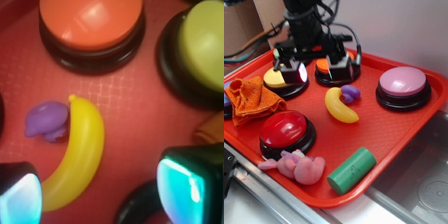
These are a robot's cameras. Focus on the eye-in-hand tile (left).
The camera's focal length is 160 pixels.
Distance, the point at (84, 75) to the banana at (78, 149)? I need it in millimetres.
59 mm
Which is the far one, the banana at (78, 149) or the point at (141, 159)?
The point at (141, 159)
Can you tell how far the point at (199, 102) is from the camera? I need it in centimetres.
12 cm
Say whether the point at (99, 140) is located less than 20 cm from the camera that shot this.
Yes
